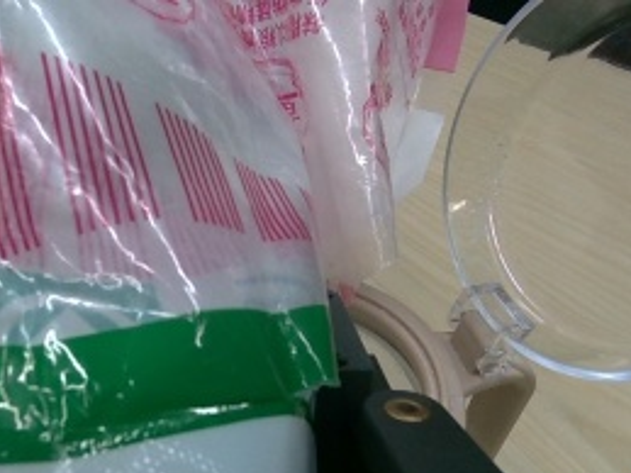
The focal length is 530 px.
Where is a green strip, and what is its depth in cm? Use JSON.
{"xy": [79, 396], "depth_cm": 6.6}
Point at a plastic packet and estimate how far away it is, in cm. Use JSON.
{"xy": [91, 337], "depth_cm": 6.9}
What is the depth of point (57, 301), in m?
0.069
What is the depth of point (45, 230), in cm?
7.0
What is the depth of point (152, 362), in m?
0.070
